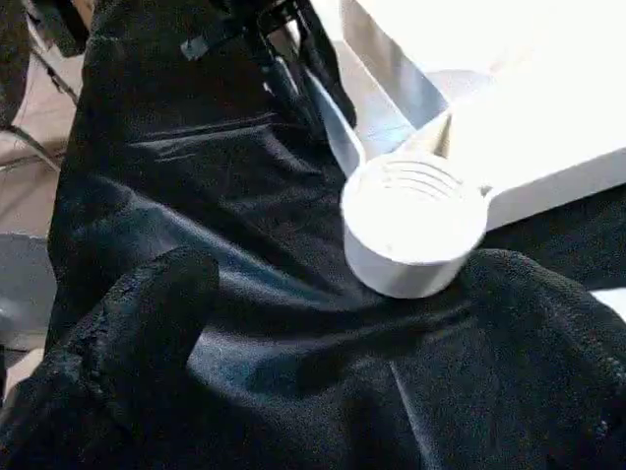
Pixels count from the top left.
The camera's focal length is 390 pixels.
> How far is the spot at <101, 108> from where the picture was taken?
About 26.4 centimeters from the camera.
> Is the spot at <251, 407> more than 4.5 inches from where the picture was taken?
Yes.
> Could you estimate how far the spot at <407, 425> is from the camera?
About 14.7 centimeters.
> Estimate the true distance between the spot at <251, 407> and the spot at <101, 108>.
About 22.5 centimeters apart.
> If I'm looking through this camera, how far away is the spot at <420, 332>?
Approximately 16.7 centimeters.
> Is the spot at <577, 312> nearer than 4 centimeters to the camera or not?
No.
